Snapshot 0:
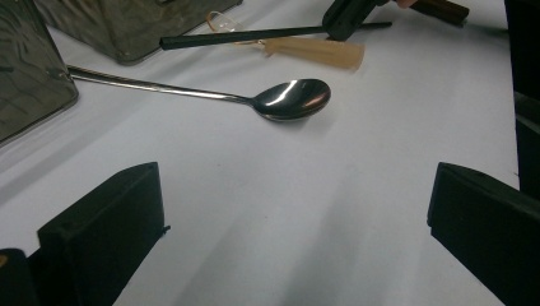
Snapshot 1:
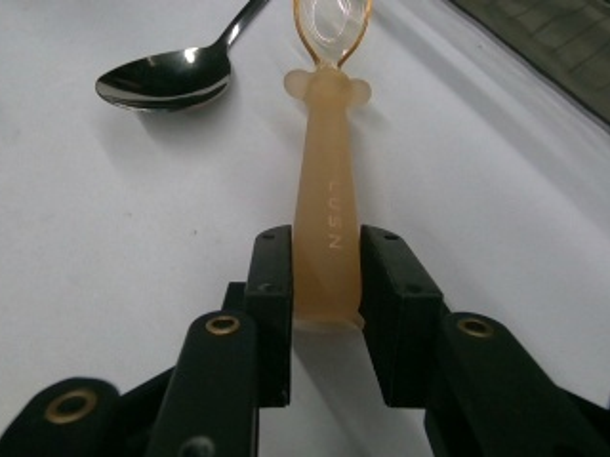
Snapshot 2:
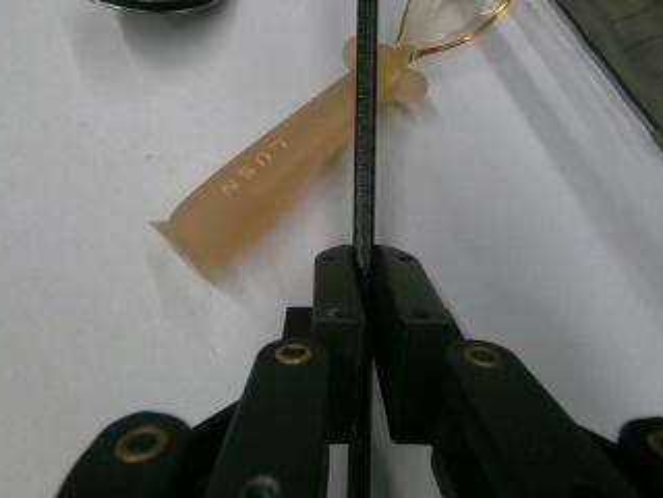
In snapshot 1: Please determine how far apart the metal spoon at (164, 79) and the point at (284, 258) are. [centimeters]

8.5

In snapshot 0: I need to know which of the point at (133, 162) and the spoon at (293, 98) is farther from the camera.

spoon at (293, 98)

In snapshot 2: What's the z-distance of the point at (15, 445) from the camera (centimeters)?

9.8

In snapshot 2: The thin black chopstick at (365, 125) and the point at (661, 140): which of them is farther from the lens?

point at (661, 140)

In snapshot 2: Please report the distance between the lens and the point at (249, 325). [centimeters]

10.9

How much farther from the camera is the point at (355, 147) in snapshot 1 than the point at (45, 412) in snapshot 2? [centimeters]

3.7

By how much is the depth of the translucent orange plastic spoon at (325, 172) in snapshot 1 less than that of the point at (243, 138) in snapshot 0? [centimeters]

7.1

